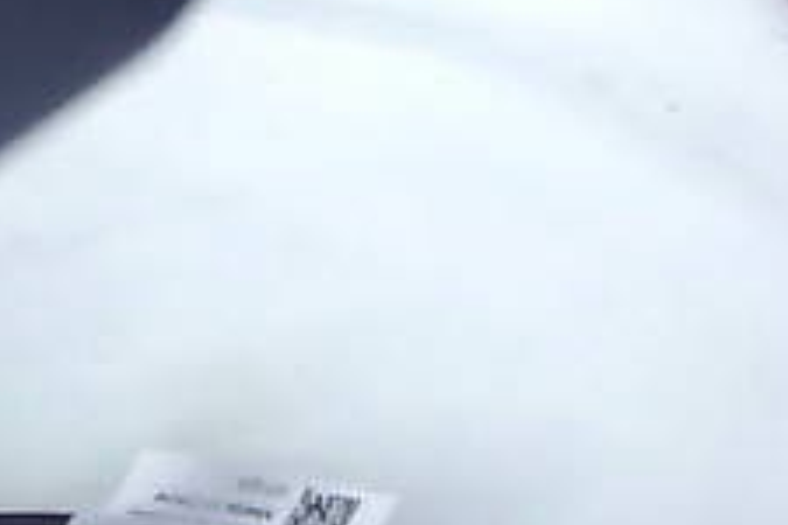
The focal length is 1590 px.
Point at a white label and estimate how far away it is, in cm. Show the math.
Pixel: (176, 502)
Edges: (109, 499), (388, 521)
Apparent span = √((388 − 109)² + (521 − 499)²) = 280 px
Real span ≈ 3.5 cm
Depth = focal length × real span / apparent span = 1590 × 3.5 / 280 = 19.9 cm
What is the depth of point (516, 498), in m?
0.21
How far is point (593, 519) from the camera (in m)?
0.21
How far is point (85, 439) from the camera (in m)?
0.22
